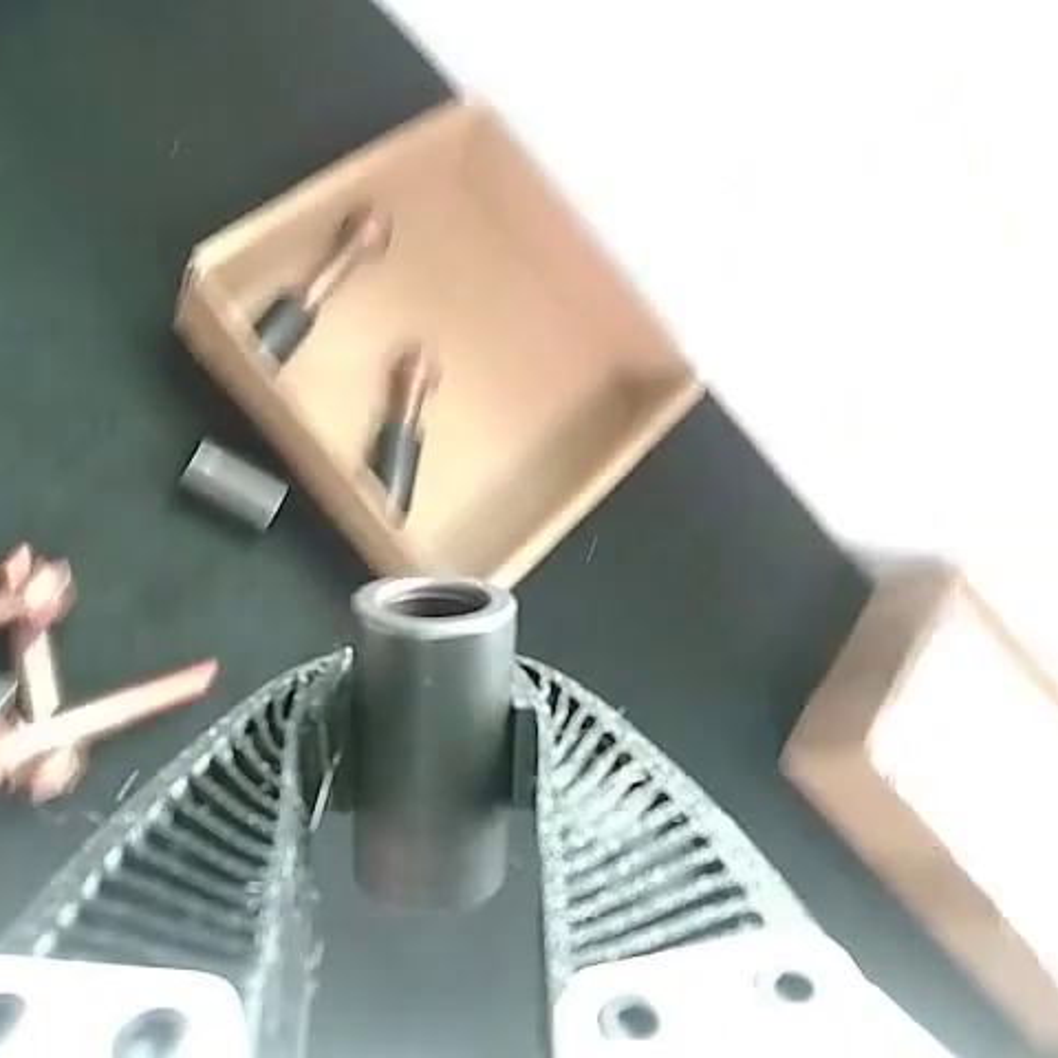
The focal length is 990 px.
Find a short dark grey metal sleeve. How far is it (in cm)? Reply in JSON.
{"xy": [437, 640], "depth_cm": 11.6}
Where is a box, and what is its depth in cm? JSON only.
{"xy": [565, 384], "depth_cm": 44.3}
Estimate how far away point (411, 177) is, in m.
0.415
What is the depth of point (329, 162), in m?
0.425
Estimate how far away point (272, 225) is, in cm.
35.5
